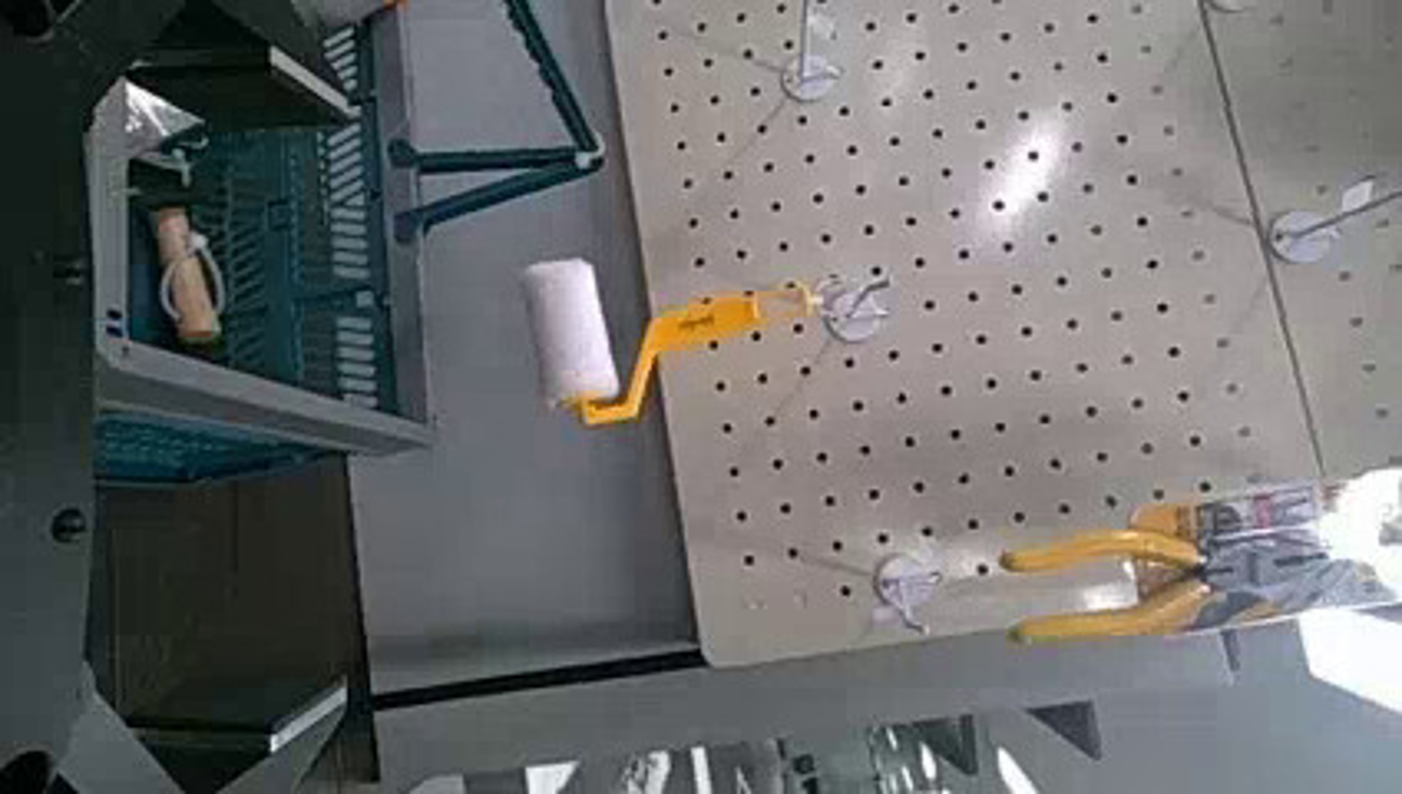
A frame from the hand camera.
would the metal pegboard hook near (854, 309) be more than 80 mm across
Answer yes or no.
No.

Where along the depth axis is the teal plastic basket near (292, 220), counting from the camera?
In camera coordinates, the teal plastic basket near (292, 220) has a depth of 408 mm.

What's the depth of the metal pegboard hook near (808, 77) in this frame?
From the lens, the metal pegboard hook near (808, 77) is about 494 mm away.

